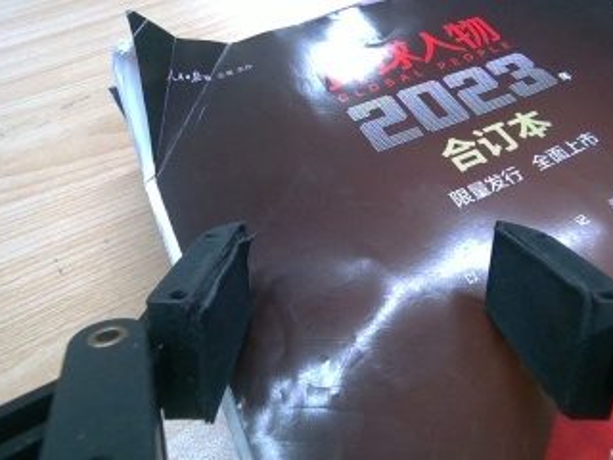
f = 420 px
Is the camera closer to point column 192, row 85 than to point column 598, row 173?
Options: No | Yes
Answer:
No
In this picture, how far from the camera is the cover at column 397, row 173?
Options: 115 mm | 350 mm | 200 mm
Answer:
115 mm
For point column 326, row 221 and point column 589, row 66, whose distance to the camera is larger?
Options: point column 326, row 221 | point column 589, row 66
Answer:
point column 589, row 66
